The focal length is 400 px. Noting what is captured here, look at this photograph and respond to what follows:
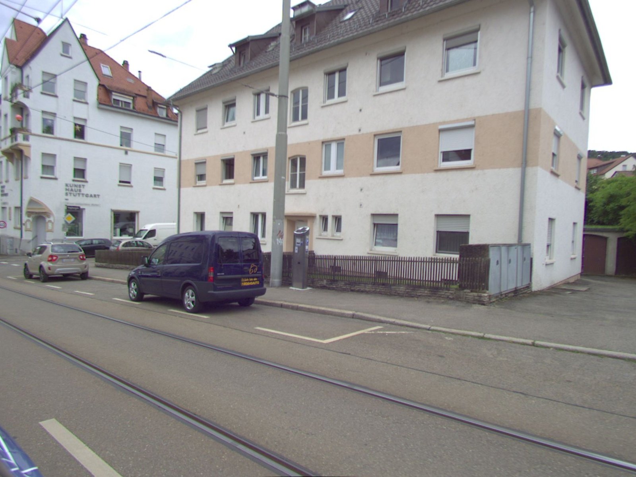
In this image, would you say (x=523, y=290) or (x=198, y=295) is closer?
(x=198, y=295)

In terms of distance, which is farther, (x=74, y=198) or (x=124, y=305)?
(x=74, y=198)

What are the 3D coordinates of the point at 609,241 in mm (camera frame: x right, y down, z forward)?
(15663, 153, 21552)

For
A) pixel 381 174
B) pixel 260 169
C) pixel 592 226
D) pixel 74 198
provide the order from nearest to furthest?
pixel 381 174 → pixel 260 169 → pixel 592 226 → pixel 74 198

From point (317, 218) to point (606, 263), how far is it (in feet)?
54.3

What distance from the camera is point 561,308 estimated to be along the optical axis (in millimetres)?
8279

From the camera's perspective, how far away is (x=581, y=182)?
56.9 ft

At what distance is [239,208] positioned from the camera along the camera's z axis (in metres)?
20.1

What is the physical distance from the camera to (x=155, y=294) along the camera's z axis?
935 cm

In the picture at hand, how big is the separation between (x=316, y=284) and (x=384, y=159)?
6.76m

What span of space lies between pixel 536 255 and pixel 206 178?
1661 centimetres

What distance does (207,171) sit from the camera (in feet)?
71.6

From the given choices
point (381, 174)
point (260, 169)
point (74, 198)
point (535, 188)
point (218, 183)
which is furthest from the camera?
point (74, 198)

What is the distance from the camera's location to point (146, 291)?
9.91m

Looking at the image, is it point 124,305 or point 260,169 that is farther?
point 260,169

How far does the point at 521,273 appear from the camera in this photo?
34.0 feet

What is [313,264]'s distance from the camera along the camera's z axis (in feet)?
38.0

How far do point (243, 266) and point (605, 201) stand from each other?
80.3ft

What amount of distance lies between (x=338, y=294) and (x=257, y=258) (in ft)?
8.34

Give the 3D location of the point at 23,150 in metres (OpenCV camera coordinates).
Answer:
(-22.37, -6.54, 29.77)

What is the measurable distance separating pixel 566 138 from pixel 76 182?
34.1 meters

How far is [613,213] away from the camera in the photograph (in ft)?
77.6

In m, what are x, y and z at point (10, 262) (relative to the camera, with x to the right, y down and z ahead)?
(-22.27, 1.68, 28.38)
